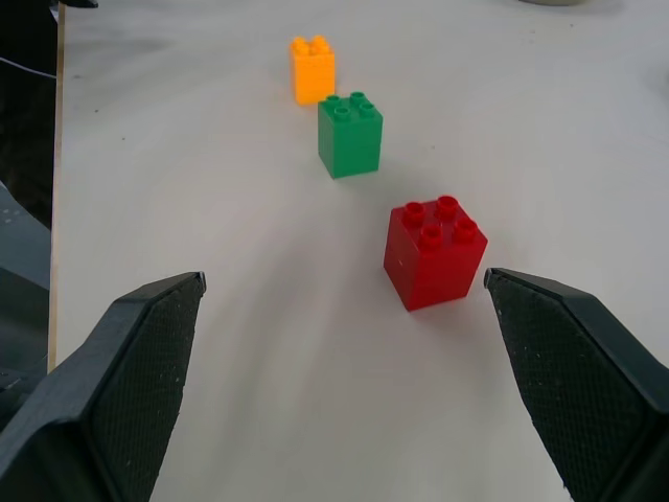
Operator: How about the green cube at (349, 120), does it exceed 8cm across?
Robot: no
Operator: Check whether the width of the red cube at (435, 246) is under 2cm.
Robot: no
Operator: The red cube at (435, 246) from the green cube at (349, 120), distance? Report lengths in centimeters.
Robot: 11.0
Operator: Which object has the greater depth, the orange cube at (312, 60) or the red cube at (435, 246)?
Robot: orange cube
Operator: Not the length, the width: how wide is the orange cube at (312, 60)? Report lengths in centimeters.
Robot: 3.3
